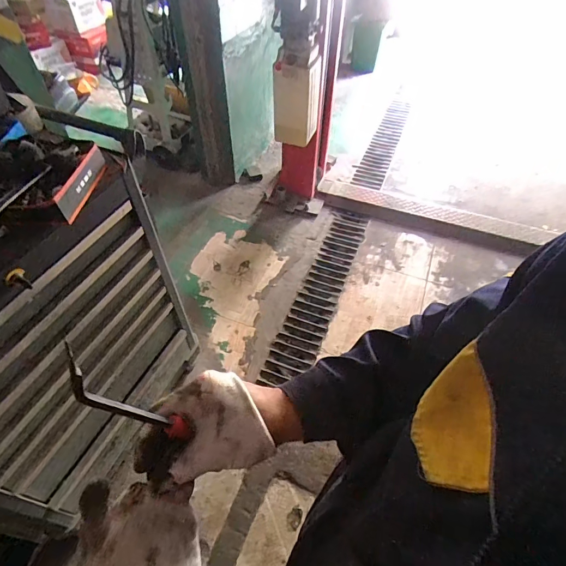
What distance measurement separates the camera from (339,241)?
2.25 m

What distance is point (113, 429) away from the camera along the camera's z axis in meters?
1.14

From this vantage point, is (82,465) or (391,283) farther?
(391,283)

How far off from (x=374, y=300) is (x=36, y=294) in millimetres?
1494

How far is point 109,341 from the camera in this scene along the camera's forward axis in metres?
1.05

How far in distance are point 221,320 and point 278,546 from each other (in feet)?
3.16

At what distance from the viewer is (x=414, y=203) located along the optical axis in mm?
2343

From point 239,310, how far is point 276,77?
1.10m

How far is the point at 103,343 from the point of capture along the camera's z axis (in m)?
1.03

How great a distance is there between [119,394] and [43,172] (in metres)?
0.67

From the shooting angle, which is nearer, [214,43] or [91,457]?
[91,457]

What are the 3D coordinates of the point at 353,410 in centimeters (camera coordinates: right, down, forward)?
(6.7, 12.1, 35.5)

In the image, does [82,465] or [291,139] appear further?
[291,139]

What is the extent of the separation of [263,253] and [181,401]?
1859 millimetres

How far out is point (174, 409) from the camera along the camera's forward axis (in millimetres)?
318

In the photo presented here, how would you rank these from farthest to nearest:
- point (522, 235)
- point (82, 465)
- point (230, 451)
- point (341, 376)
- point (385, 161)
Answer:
point (385, 161)
point (522, 235)
point (82, 465)
point (341, 376)
point (230, 451)

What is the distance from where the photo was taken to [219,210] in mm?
2387

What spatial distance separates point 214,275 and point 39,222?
130.7 cm

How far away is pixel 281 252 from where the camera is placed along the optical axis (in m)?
2.17

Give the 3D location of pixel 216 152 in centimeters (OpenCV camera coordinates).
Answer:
(-45.3, -88.1, 253.2)

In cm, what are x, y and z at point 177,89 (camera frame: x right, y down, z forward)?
(-72.8, -133.8, 257.9)

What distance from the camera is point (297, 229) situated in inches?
91.14

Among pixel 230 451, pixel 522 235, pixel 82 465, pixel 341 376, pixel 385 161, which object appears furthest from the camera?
pixel 385 161
